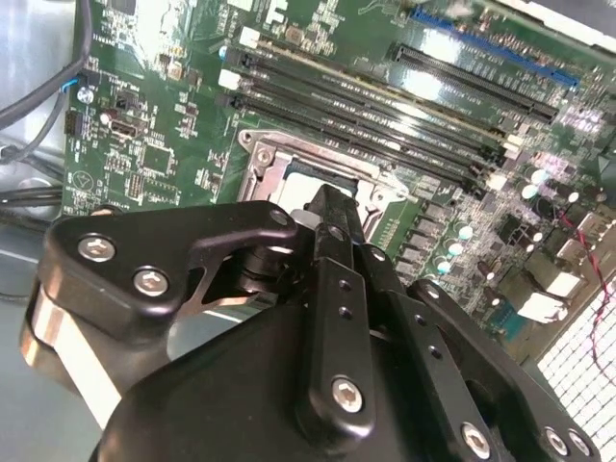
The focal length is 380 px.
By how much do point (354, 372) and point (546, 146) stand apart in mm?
205

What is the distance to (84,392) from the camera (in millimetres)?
67

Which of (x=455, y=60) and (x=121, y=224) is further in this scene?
(x=455, y=60)

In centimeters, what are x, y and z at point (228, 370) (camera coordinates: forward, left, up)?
(6.5, 1.3, -2.4)

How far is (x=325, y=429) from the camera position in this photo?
58 millimetres

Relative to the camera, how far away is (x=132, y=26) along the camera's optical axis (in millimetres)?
188

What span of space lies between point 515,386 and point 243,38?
16.7 cm

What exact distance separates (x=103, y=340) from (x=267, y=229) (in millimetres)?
49

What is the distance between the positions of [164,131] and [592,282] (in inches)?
10.16

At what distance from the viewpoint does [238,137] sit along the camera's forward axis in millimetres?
211

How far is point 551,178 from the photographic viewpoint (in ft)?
0.72

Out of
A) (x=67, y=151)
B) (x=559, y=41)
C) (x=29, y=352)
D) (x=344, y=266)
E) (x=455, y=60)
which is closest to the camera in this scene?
(x=29, y=352)

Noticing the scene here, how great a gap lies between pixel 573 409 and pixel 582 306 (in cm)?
5.7

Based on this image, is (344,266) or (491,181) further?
(491,181)

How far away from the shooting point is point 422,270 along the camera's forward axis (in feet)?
0.82

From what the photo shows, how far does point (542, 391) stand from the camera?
9.0 cm

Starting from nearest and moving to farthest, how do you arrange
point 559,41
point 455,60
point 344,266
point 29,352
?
point 29,352, point 344,266, point 559,41, point 455,60

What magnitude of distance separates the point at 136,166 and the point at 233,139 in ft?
0.20

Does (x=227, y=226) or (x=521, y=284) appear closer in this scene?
(x=227, y=226)

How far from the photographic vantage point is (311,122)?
0.20 meters

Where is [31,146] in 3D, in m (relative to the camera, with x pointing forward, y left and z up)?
(0.168, 0.123, 0.037)

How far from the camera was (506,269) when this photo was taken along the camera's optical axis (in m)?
0.25

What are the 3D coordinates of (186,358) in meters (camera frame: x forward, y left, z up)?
(0.066, 0.021, -0.022)
